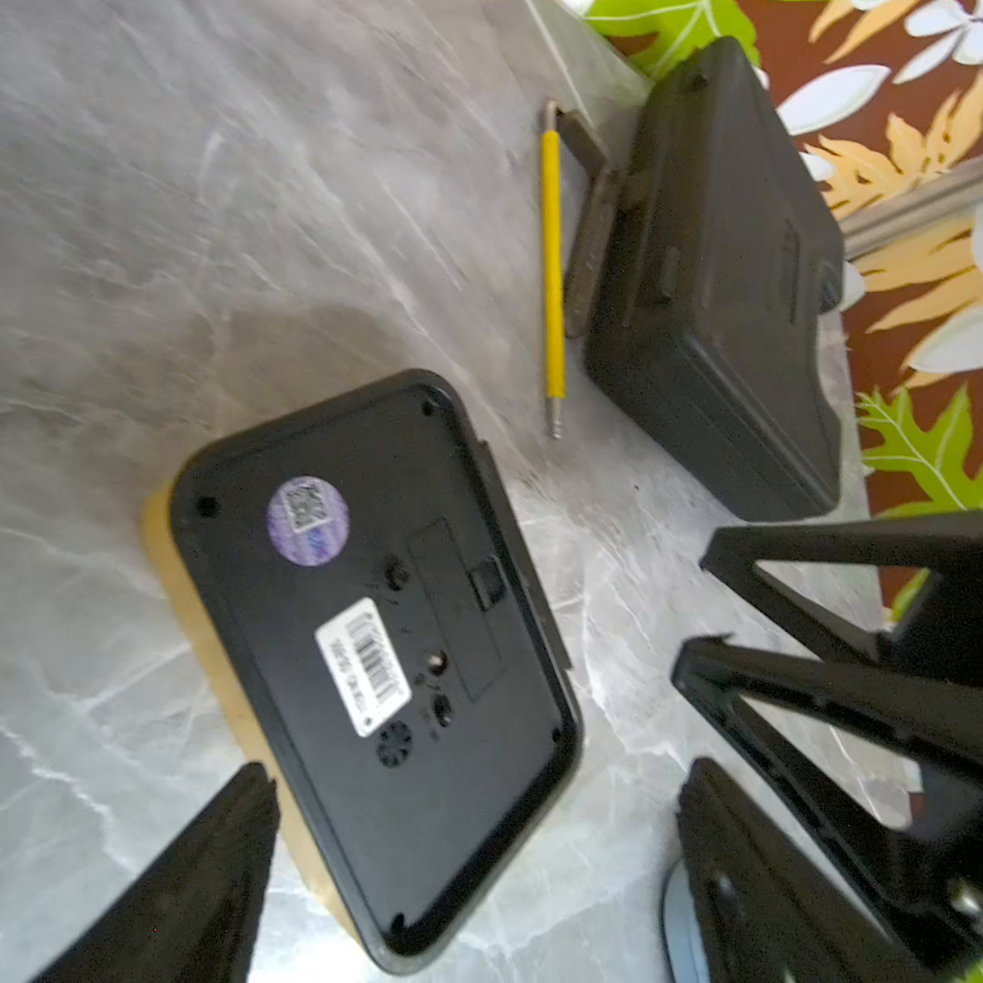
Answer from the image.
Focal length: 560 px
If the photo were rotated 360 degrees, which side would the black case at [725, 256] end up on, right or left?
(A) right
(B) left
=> A
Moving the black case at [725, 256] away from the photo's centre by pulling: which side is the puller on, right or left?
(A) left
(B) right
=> B
